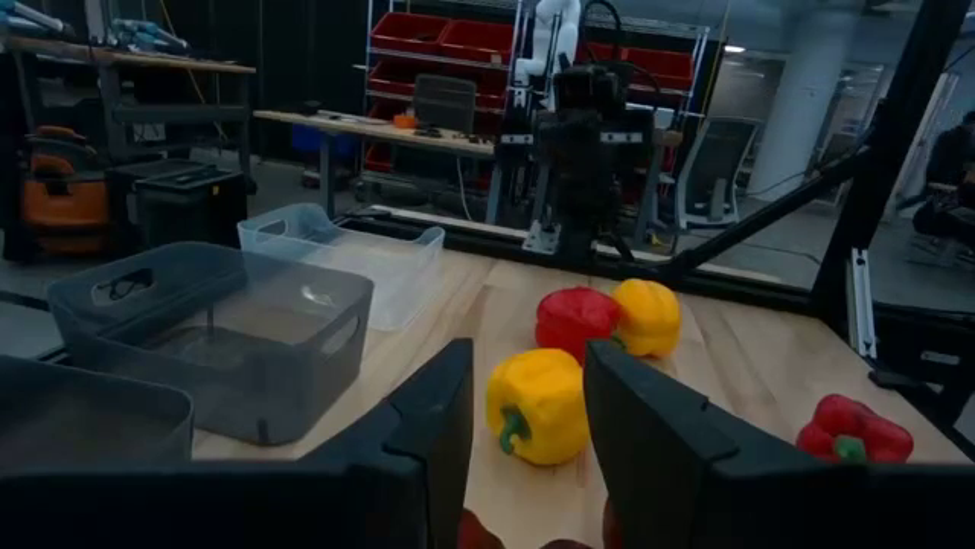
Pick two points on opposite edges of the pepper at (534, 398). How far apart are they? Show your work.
Physical span ≈ 7.9 cm
Edges: (529, 352), (542, 464)
Apparent span = √((542 − 529)² + (464 − 352)²) = 113 px
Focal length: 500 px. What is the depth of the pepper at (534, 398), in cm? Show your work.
Depth = focal length × physical span / apparent span = 500 × 7.9 / 113 = 35.0 cm
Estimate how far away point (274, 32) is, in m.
3.497
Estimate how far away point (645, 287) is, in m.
0.516
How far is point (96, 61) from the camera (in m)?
2.710
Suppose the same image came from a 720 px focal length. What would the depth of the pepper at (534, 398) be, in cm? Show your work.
Depth = focal length × physical span / apparent span = 720 × 7.9 / 113 = 50.3 cm
